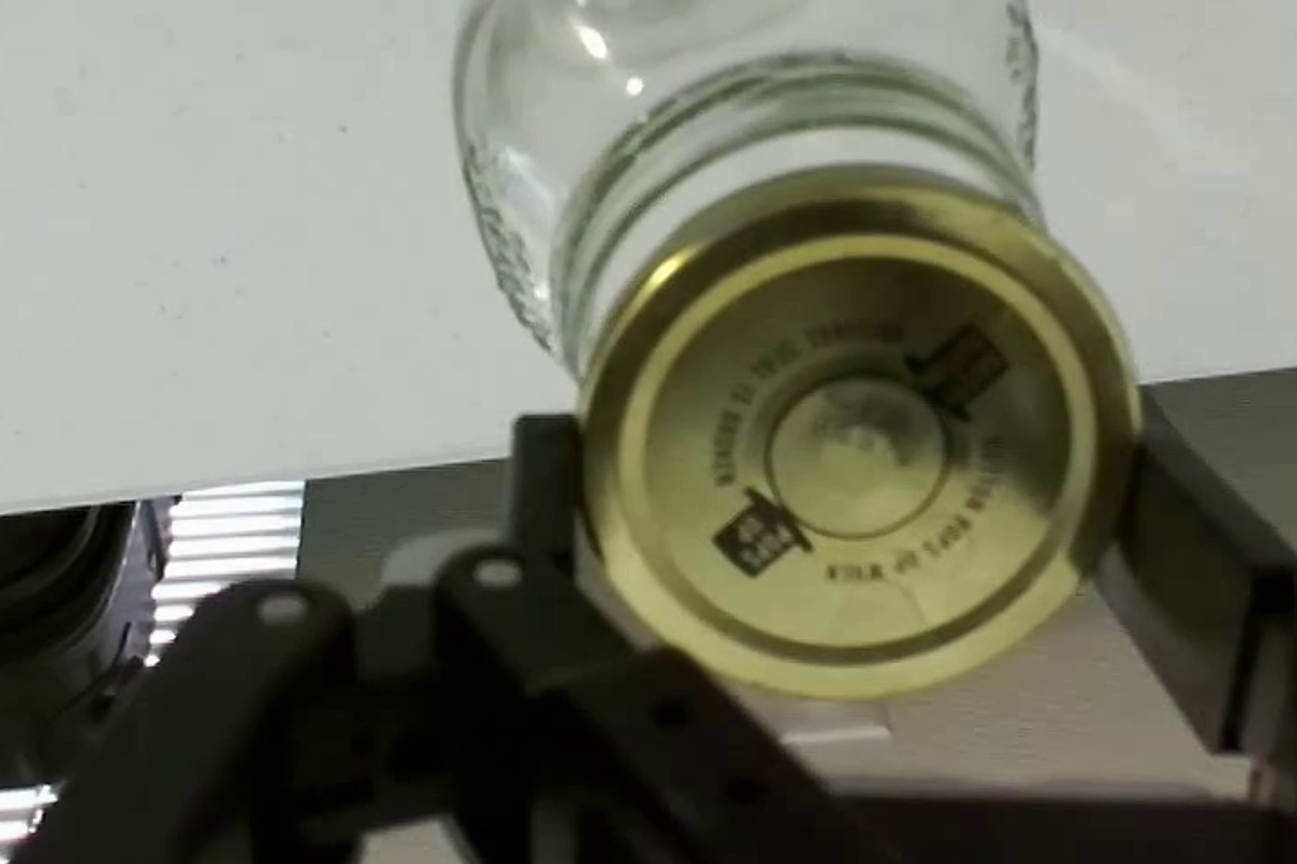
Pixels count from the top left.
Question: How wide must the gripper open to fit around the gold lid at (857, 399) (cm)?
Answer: around 6.4 cm

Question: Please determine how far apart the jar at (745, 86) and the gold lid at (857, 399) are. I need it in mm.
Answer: around 47 mm

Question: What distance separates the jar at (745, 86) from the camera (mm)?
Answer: around 176 mm

